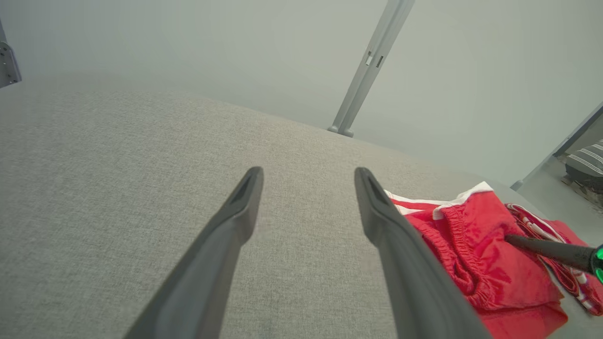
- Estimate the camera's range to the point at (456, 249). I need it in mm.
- roughly 244 millimetres
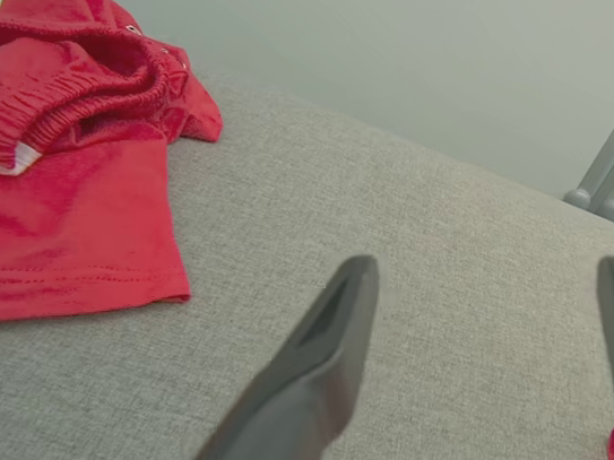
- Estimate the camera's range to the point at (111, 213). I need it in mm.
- roughly 251 millimetres
